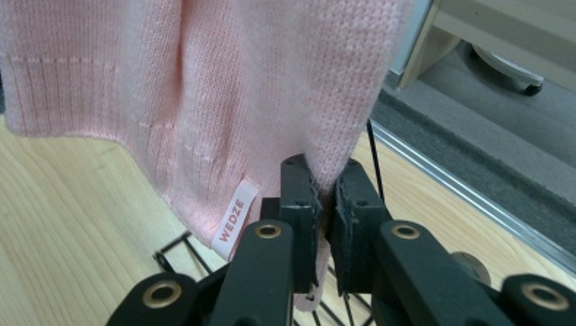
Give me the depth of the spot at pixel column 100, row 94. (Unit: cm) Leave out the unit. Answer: 17.1
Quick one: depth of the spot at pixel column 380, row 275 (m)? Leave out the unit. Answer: 0.074
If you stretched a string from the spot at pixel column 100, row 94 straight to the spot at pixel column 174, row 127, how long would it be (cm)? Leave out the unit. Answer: 4.4
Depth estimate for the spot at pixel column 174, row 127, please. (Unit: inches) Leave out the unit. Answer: 6.8
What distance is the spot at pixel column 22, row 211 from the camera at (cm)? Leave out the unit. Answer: 34.7
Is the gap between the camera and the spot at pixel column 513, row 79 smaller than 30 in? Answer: Nope
